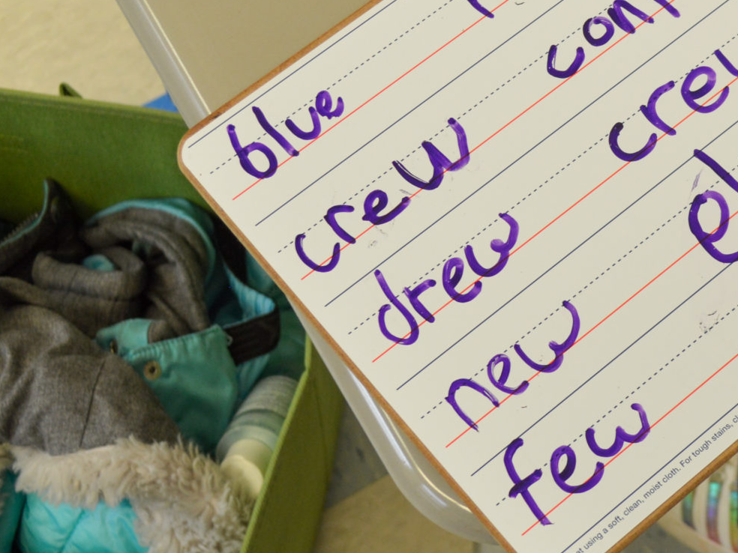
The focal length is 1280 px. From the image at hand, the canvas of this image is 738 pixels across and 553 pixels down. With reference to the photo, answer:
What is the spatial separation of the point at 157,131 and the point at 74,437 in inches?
7.9

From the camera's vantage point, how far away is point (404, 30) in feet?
1.56

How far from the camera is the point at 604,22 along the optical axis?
47 centimetres

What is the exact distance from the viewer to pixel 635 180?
44 centimetres

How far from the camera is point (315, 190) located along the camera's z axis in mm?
463

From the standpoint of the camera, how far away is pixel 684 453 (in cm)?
41

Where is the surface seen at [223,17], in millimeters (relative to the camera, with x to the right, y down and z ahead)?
(-54, -98, 491)

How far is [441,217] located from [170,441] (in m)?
0.47

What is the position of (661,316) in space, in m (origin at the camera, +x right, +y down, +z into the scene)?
(0.10, 0.01, 0.42)

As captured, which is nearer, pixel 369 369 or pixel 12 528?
pixel 369 369

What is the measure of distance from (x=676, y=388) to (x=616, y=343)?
25mm

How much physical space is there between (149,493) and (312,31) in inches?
17.5

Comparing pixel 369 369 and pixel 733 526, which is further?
pixel 733 526

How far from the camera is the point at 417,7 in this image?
48cm

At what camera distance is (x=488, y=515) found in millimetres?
415

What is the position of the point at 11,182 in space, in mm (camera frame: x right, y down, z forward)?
(-251, -70, 974)

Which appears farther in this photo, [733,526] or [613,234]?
[733,526]

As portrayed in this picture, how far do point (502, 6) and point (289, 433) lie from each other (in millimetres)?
453

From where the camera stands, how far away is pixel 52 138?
2.98ft

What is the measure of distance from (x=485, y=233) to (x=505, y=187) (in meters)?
0.02

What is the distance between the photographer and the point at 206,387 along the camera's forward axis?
3.04 feet
